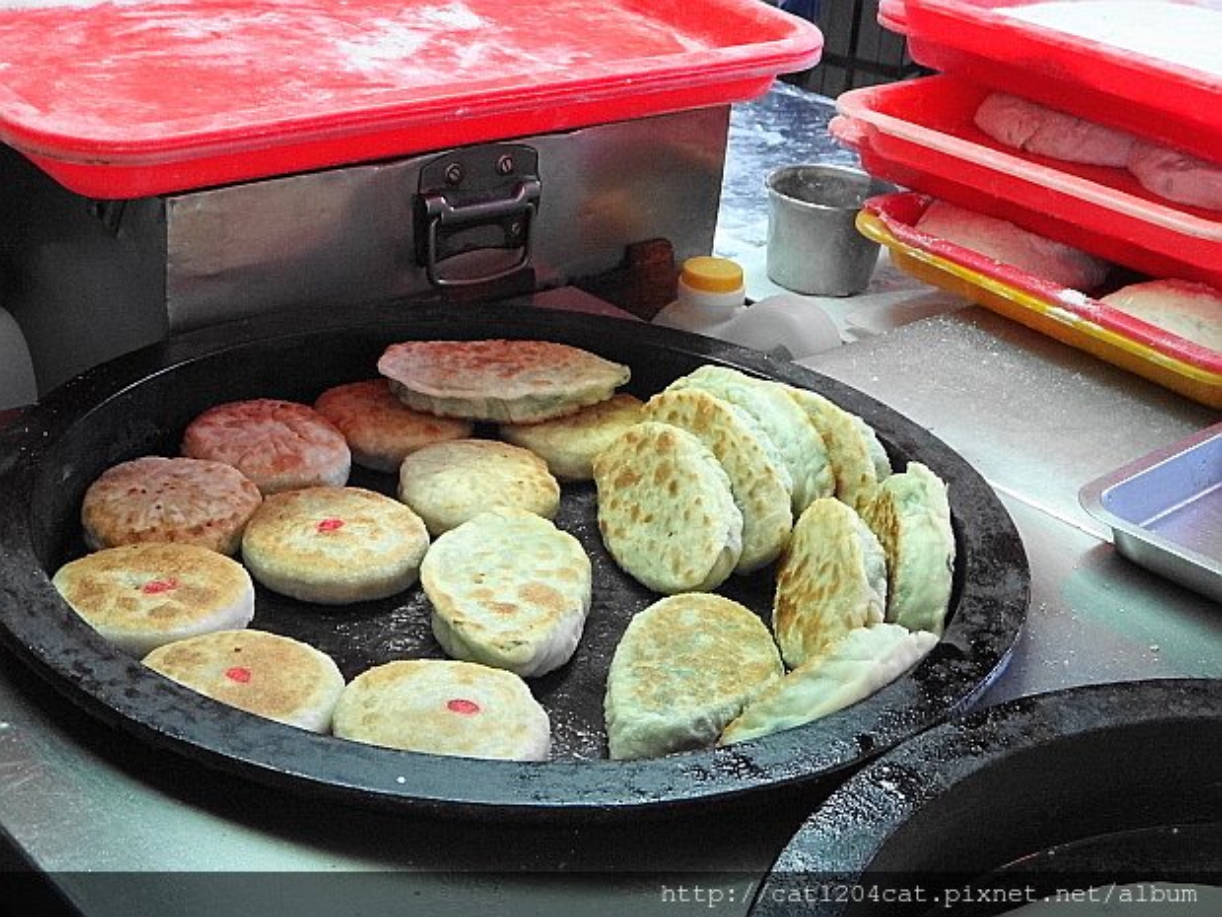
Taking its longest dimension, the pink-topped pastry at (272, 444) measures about nine centimetres.
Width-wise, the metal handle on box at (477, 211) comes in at seven centimetres.
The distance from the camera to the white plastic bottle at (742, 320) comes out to one hundred thirty-seven centimetres.
